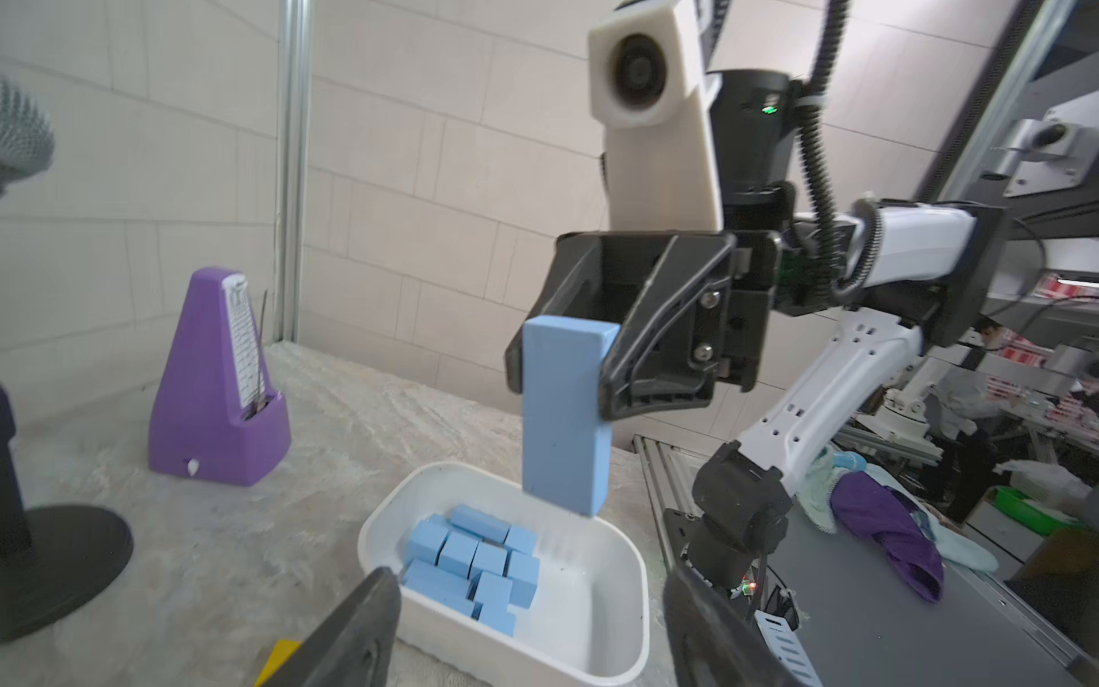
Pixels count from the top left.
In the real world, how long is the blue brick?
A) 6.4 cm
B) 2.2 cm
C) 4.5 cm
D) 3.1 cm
A) 6.4 cm

